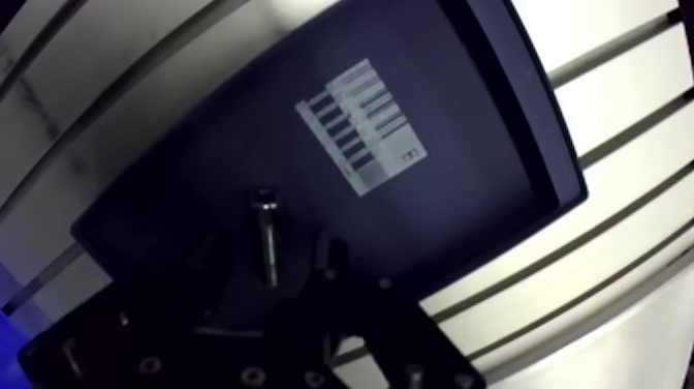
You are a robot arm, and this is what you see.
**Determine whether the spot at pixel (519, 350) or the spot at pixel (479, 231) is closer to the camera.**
The spot at pixel (479, 231).

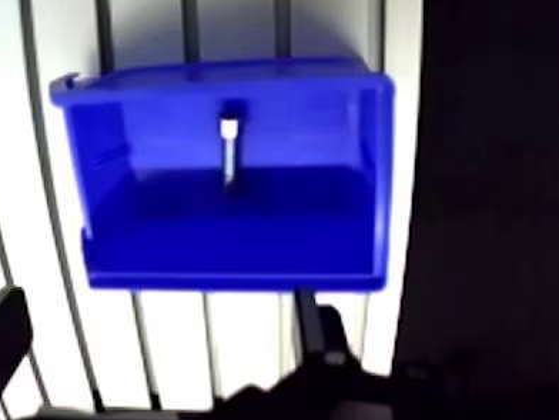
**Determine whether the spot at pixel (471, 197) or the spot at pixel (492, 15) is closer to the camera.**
The spot at pixel (492, 15).

